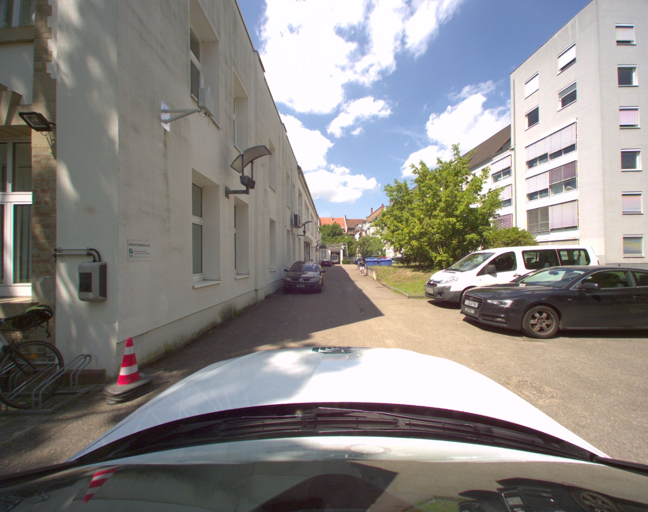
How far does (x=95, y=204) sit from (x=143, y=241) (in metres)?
0.66

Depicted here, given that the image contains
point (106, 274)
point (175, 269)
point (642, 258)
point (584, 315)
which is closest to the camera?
point (106, 274)

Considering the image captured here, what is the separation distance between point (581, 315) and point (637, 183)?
73.7 ft

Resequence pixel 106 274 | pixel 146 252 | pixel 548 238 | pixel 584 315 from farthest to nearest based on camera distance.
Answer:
pixel 548 238
pixel 584 315
pixel 146 252
pixel 106 274

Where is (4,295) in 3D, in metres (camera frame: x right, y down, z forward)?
(-4.68, 0.59, 3.50)

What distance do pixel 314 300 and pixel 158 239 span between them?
5.95m

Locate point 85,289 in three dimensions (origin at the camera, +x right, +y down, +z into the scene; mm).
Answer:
(-3060, 436, 3058)

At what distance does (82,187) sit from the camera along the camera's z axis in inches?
123

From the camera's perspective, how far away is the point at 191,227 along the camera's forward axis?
460 centimetres

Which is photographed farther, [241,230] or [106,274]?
[241,230]

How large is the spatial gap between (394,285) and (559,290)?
8.47m

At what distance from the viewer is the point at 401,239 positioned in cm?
1846

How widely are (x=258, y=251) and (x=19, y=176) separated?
5.35 m

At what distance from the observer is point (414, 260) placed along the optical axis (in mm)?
19401

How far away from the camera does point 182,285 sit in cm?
434

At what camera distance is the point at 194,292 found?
4.71 m

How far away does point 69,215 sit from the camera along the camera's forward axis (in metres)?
3.12

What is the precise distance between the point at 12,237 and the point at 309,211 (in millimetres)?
26858

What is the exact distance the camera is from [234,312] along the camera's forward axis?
6597 millimetres

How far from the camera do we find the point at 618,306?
4.60m

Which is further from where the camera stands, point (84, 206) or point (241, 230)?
point (241, 230)

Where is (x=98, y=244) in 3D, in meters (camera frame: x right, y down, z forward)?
(-2.95, -0.12, 3.10)

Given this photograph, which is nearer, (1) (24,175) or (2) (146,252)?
(2) (146,252)
